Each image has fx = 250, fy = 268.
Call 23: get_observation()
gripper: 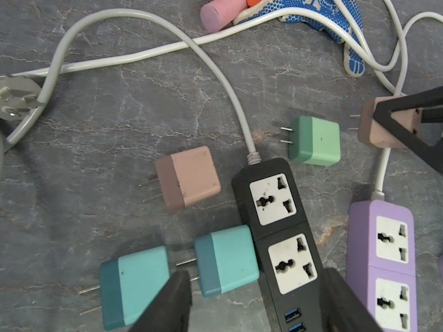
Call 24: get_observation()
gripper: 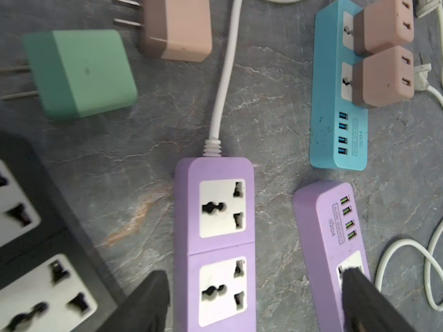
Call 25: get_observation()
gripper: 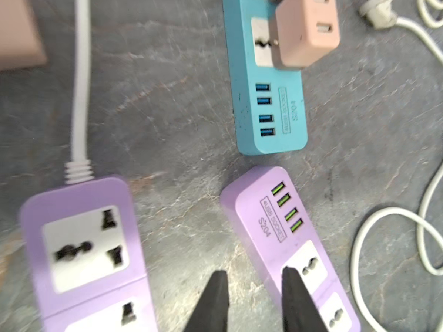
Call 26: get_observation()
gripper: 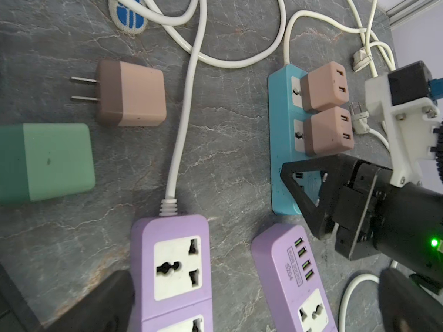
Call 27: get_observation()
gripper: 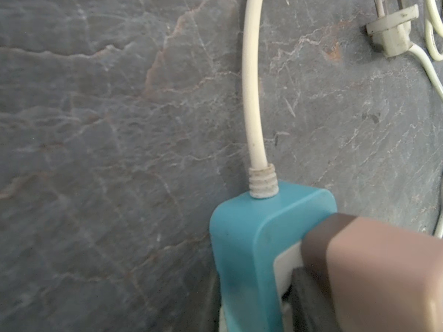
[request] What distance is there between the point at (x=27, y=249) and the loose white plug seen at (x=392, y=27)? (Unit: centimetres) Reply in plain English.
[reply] Around 21.5 cm, point to point.
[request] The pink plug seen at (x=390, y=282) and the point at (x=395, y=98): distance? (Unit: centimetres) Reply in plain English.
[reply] 19.1 cm or so.
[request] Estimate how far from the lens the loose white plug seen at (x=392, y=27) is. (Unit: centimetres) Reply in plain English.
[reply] Its depth is about 15.0 cm.
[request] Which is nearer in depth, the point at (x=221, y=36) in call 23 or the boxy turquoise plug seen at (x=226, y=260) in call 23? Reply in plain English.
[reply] Pretty sure it's the boxy turquoise plug seen at (x=226, y=260) in call 23.
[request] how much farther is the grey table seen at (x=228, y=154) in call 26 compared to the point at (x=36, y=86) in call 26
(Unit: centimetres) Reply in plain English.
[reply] by 7.0 cm
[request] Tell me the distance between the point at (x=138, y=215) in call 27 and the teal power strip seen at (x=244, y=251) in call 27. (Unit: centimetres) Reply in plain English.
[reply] About 4.0 cm.
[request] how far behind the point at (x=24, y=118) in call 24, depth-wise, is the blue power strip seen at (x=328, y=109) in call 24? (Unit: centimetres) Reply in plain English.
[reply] The blue power strip seen at (x=328, y=109) in call 24 sits 6.8 cm further back.
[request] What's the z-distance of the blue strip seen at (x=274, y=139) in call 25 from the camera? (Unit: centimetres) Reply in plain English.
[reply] 18.2 cm or so.
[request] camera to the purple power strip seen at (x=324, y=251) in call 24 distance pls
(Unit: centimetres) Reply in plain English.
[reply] I'd say 21.0 cm.
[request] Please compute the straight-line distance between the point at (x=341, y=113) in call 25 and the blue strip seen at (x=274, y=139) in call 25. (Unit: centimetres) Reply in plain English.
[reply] Best guess: 11.0 cm.
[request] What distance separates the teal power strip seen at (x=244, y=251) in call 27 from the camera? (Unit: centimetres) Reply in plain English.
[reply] That's 9.0 cm.
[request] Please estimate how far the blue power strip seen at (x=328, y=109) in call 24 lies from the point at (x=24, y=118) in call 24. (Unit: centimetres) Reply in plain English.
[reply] I'd say 22.4 cm.
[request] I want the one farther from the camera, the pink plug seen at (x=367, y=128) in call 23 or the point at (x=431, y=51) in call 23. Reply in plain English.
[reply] My answer is the point at (x=431, y=51) in call 23.
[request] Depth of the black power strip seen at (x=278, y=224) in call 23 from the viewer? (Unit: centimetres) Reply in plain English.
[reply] 20.8 cm.
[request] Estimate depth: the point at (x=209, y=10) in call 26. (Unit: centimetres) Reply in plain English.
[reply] Roughly 26.6 cm from the viewpoint.
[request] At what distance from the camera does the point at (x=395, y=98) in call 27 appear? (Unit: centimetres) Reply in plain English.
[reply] 20.1 cm from the camera.
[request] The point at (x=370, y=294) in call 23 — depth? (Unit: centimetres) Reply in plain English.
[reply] Around 20.4 cm.
